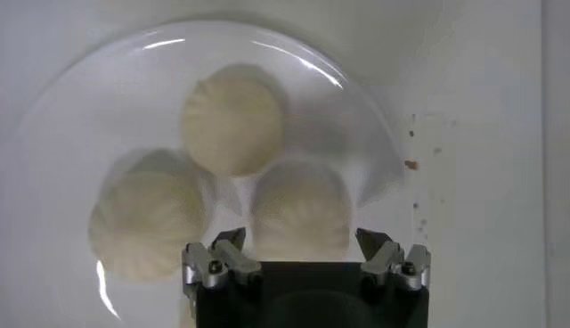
depth reading for point (158, 37):
21.3 centimeters
which farther point (305, 58) or point (473, 278):
Point (473, 278)
camera-to-point (322, 197) distance:
24.6 centimeters
farther one between point (211, 234) and point (508, 142):
Point (508, 142)
lens-to-point (282, 159) distance:
24.9 centimeters
